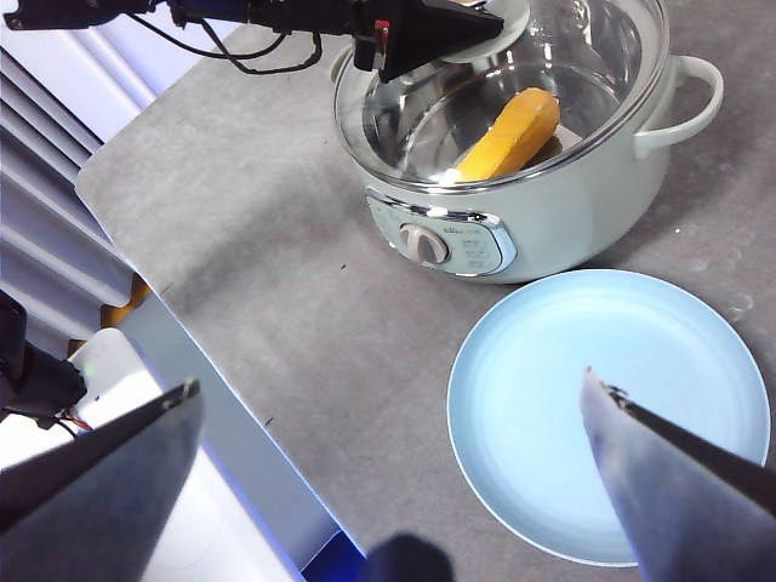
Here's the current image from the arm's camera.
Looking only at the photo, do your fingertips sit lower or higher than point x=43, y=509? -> Higher.
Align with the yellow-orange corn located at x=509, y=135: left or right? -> Right.
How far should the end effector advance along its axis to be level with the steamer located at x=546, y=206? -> About 23.4 cm.
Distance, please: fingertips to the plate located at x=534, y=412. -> About 28.6 cm.
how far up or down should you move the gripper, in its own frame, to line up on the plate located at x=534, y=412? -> 15.3 cm down.
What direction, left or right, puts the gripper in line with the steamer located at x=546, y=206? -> Right.
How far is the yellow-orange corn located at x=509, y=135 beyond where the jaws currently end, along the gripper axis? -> About 31.8 cm.
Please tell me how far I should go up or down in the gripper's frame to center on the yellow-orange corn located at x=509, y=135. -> 3.1 cm up.
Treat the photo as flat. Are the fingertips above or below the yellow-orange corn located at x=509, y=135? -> Below.
